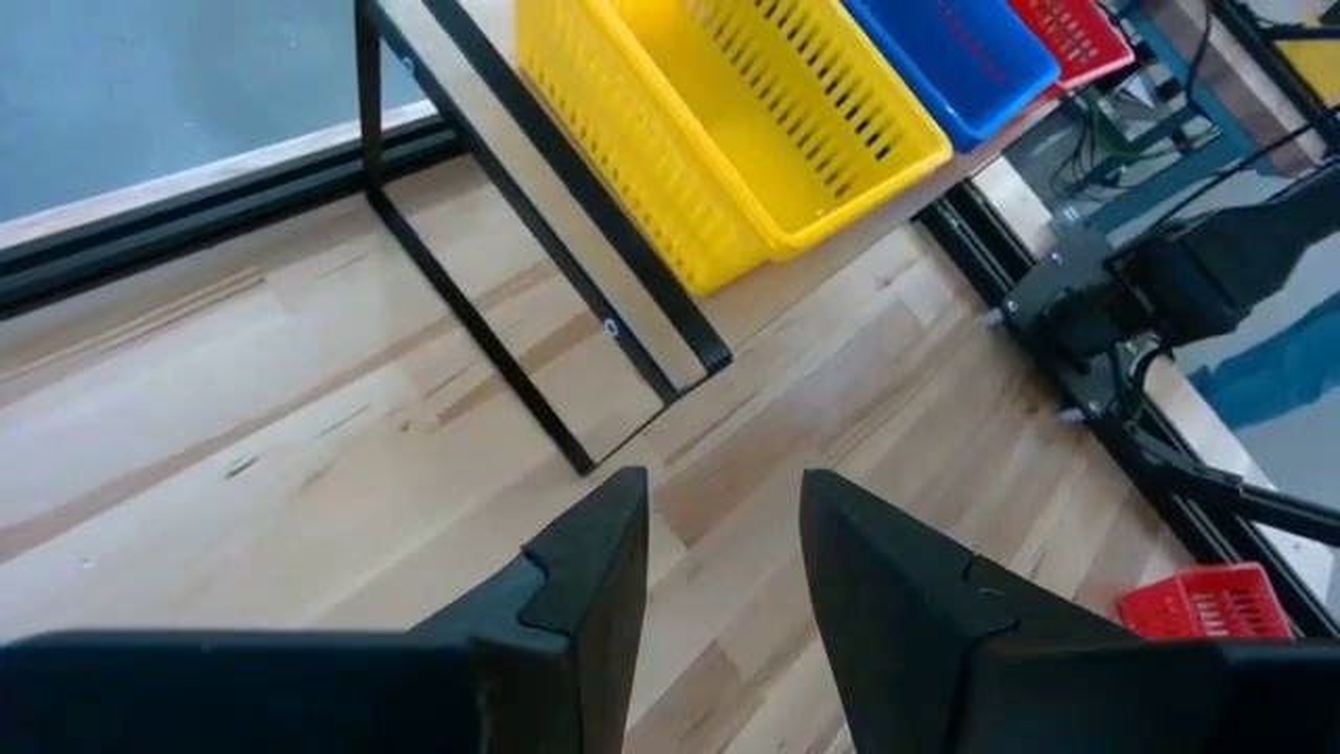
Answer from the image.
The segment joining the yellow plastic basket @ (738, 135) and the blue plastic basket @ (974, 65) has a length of 17.5 cm.
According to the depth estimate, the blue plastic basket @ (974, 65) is 38.1 cm from the camera.
